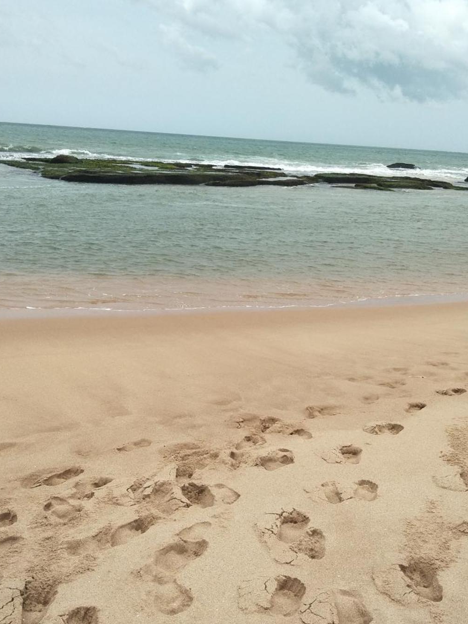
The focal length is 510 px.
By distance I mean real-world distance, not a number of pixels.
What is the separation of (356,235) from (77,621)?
13.5 m

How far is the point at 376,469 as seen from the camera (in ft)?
10.6

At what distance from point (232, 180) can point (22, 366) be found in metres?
24.7

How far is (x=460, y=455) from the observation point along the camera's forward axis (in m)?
3.38

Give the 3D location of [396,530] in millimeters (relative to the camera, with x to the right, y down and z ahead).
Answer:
(850, 1138, 2683)

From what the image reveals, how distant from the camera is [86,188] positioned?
22.8 m

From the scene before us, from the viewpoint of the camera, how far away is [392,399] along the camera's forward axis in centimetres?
440

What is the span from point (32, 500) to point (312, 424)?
202 cm

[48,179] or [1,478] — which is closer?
[1,478]

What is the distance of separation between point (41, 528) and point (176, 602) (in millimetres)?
897

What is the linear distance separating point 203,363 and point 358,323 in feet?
8.70

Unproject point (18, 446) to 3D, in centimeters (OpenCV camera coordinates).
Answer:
(-148, 92, 353)

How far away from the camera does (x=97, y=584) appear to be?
92.1 inches

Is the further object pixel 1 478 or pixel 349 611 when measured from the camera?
pixel 1 478

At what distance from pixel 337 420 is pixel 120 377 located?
2033 millimetres

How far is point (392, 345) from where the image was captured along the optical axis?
19.6 feet

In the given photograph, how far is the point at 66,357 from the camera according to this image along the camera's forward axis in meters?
5.18

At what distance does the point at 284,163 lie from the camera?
53.7m

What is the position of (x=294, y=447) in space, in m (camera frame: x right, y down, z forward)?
(0.42, 0.93, 3.54)

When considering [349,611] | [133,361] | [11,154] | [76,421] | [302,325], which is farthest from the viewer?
[11,154]

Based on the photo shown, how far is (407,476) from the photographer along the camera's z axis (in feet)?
10.4

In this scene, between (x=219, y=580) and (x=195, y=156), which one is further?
(x=195, y=156)

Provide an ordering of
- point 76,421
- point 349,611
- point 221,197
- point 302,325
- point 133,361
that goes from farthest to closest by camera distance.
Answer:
point 221,197, point 302,325, point 133,361, point 76,421, point 349,611
